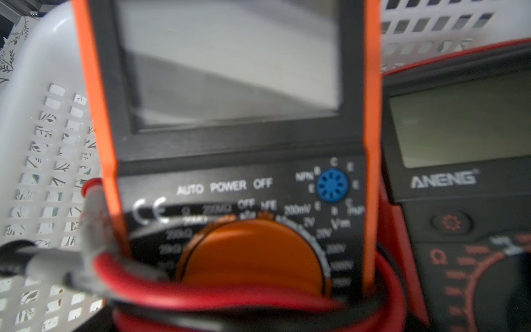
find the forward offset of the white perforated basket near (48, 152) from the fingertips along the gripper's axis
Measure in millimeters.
68 mm
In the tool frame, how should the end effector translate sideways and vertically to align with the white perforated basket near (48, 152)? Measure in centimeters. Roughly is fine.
Left: 16 cm and up: 3 cm
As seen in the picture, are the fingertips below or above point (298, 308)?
Above
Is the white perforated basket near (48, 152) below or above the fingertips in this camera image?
Above
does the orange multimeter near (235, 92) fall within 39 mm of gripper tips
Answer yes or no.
No
